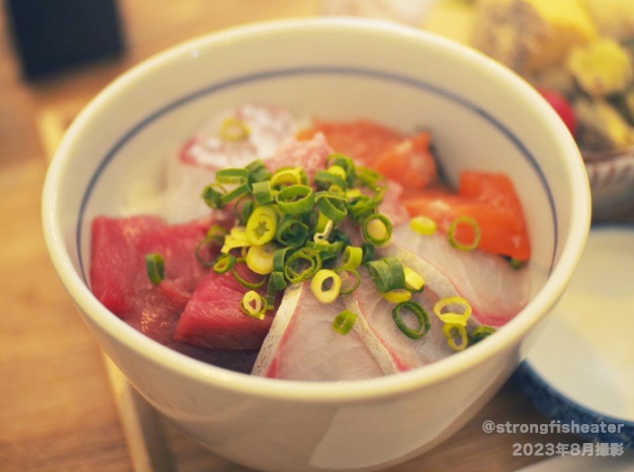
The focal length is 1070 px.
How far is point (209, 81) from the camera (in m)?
0.30
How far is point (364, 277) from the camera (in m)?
0.25
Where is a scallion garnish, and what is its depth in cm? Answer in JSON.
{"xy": [417, 316], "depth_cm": 24.6}
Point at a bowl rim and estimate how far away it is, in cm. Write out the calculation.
Pixel: (273, 384)
Edge pixels: (46, 216), (581, 253)
Apparent size = √((581 − 46)² + (253 − 216)²) = 536 px
Actual size ≈ 11.1 cm
Distance = focal length × actual size ÷ apparent size = 1070 × 11.1 ÷ 536 = 22.2 cm
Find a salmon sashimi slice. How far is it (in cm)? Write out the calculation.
Pixel: (479, 207)
Edge pixels: (403, 195), (527, 230)
Apparent size = √((527 − 403)² + (230 − 195)²) = 129 px
Actual size ≈ 3.3 cm
Distance = focal length × actual size ÷ apparent size = 1070 × 3.3 ÷ 129 = 27.4 cm
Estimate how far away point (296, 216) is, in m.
0.25
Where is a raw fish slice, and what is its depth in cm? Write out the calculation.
Pixel: (318, 342)
Edge pixels: (269, 332), (394, 366)
Apparent size = √((394 − 269)² + (366 − 332)²) = 130 px
Actual size ≈ 2.9 cm
Distance = focal length × actual size ÷ apparent size = 1070 × 2.9 ÷ 130 = 23.9 cm
